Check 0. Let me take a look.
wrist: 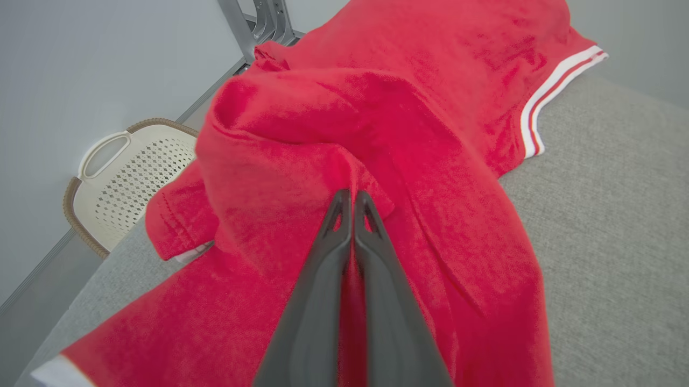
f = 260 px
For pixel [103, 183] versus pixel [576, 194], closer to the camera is pixel [576, 194].
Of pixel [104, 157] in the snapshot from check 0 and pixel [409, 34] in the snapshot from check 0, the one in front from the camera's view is pixel [409, 34] in the snapshot from check 0.
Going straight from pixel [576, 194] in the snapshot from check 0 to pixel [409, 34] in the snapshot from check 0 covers 129 millimetres.
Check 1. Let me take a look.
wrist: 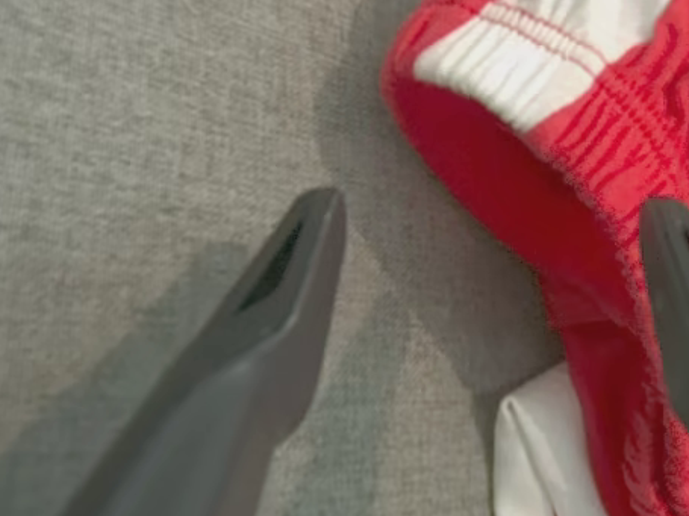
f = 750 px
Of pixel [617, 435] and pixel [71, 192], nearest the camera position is pixel [71, 192].
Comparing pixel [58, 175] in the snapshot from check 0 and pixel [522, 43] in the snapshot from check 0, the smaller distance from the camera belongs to pixel [522, 43] in the snapshot from check 0.
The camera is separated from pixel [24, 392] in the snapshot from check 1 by 94 millimetres.
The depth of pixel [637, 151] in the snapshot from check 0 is 152 millimetres.
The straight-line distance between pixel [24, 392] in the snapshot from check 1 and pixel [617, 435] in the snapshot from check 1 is 91 millimetres.
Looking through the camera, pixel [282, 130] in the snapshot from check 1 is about 121 millimetres away.
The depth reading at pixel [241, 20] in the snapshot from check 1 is 120 millimetres.
